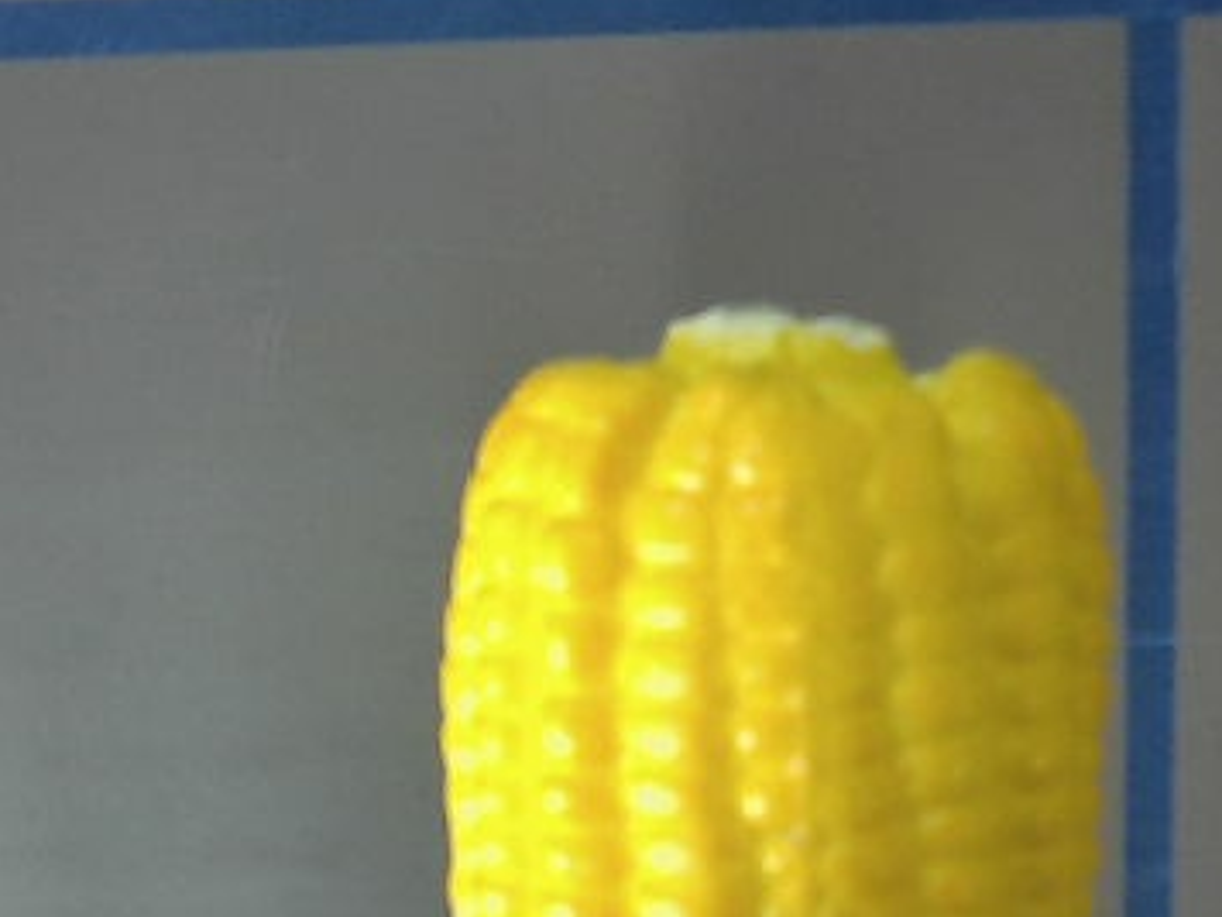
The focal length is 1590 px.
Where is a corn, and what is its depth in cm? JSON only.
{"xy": [777, 623], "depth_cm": 11.0}
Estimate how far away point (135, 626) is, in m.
0.284
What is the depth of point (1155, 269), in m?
0.287
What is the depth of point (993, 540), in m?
0.115
